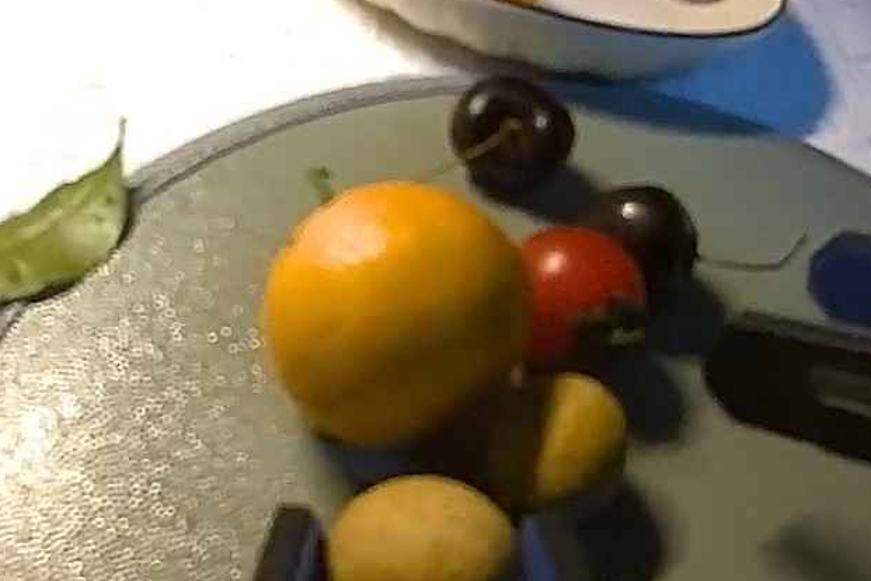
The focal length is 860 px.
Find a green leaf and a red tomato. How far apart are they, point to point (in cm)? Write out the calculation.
Green leaf: pixel (42, 250), depth ≈ 16.1 cm
Red tomato: pixel (588, 288), depth ≈ 15.0 cm
Difference in the image plane ≈ 10.6 cm
Depth difference = 16.1 - 15.0 = 1.1 cm
Total distance = sqrt(difference in the image plane^2 + depth difference^2) = sqrt(10.6^2 + 1.1^2) = 10.7 cm
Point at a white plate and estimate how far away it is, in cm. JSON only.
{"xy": [579, 28], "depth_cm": 21.5}
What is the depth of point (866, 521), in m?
0.157
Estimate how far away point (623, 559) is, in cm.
14.3
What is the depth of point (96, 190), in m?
0.171
